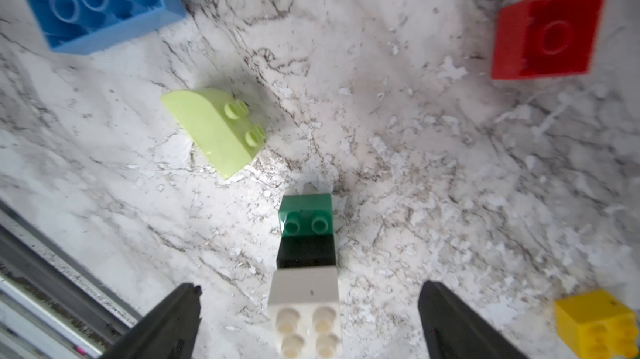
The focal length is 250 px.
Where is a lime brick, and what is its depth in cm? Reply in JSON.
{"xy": [212, 130], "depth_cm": 11.9}
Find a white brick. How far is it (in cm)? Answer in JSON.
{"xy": [306, 294], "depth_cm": 11.0}
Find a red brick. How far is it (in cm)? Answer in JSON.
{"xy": [548, 36], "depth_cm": 11.3}
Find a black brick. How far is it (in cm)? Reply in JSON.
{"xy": [306, 255], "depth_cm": 13.2}
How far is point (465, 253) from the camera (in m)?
0.17
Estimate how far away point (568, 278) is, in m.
0.17
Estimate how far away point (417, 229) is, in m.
0.16
